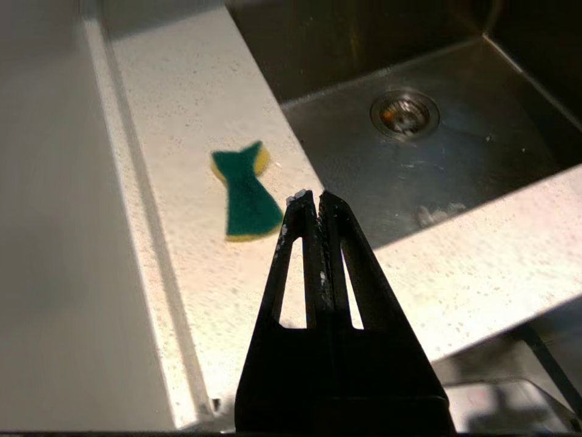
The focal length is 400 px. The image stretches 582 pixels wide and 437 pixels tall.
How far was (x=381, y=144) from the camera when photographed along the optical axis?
0.674 m

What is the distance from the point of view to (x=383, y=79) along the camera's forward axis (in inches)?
29.43

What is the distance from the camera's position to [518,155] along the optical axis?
635 millimetres

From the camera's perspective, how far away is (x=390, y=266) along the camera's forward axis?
1.058ft

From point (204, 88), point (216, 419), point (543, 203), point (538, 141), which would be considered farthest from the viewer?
point (538, 141)

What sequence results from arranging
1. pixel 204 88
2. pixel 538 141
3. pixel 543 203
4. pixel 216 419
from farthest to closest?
1. pixel 538 141
2. pixel 204 88
3. pixel 543 203
4. pixel 216 419

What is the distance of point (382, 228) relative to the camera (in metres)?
0.575

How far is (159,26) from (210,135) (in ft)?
0.753

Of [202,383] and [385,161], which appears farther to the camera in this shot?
[385,161]

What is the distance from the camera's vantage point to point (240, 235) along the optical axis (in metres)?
0.336

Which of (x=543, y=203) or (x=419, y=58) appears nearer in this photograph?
(x=543, y=203)

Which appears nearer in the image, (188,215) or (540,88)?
(188,215)

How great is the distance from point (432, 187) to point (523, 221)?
275mm

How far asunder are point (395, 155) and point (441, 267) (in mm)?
371

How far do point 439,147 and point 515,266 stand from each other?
1.252 ft

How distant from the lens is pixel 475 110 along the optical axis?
0.691 m

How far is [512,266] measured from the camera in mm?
319

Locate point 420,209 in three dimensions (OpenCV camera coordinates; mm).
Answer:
(192, -13, 589)

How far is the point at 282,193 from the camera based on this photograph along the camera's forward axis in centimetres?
35.6

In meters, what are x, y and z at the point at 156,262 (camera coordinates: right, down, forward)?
(-0.111, 0.036, 0.323)

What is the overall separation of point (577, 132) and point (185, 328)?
0.682m

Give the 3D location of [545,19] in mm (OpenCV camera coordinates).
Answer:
(418, -327, 654)

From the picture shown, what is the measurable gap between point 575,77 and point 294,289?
0.622m
